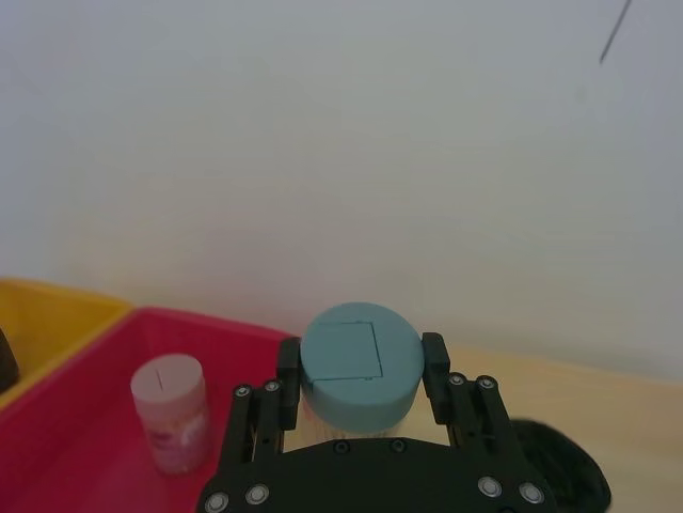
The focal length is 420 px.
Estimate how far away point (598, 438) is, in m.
0.358
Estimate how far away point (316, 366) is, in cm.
15.6
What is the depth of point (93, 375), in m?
0.356
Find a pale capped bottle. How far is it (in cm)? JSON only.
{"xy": [170, 413], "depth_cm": 29.5}
